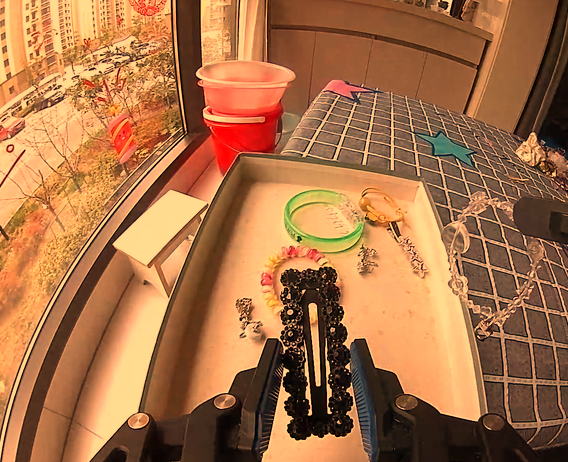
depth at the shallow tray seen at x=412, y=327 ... 196 mm
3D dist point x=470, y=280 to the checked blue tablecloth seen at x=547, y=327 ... 108 mm
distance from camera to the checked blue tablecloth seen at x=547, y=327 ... 190 mm
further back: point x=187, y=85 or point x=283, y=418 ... point x=187, y=85
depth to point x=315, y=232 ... 266 mm
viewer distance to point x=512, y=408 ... 142 mm
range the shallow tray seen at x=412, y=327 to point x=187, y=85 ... 1260 mm
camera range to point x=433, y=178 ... 358 mm
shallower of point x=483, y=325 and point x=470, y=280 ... point x=483, y=325
